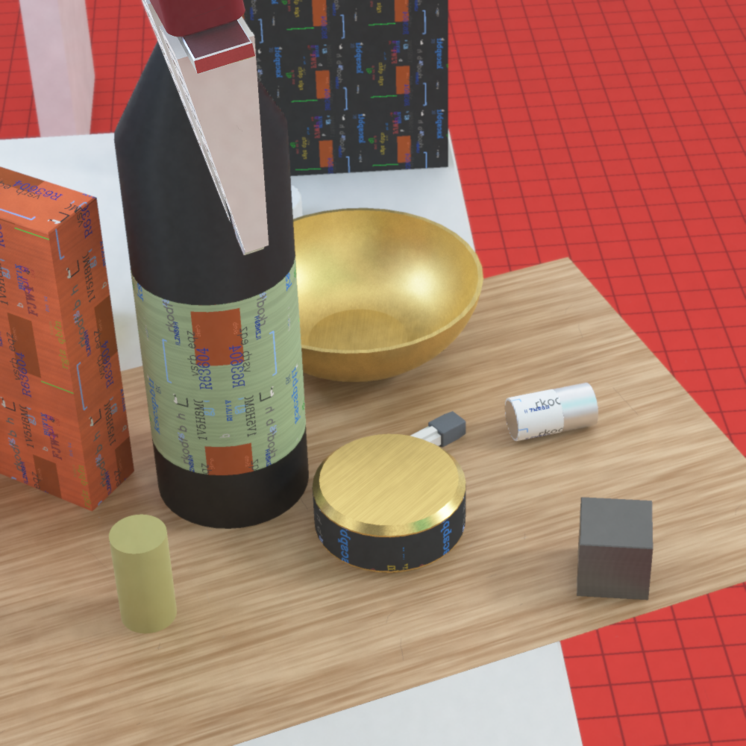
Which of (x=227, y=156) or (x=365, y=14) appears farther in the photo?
(x=365, y=14)

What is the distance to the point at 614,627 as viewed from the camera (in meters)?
1.988

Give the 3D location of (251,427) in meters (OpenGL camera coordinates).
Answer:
(-0.066, -0.030, -1.000)

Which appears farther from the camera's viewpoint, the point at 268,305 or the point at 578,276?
the point at 578,276

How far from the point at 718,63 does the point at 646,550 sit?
214.0cm

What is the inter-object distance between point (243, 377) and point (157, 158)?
13.7cm

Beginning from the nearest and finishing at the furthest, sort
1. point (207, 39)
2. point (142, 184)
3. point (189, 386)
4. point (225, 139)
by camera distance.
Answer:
point (207, 39) → point (225, 139) → point (142, 184) → point (189, 386)

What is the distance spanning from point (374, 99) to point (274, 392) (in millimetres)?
374

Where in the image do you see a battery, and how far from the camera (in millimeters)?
[551, 411], 1083 millimeters

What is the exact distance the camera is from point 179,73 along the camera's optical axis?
658 millimetres

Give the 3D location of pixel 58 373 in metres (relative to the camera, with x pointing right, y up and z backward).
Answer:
(-0.170, 0.000, -0.999)

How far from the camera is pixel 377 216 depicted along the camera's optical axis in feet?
3.956

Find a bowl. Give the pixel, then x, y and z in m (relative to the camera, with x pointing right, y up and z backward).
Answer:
(380,292), at (0.005, 0.053, -1.207)

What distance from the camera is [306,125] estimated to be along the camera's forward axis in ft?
4.312

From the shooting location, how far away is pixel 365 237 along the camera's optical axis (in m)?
1.212

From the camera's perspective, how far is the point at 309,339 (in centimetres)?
117.5

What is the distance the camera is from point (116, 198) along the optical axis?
1.322m

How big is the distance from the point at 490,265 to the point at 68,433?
1.560 metres

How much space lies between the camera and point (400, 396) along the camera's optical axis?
3.715 feet
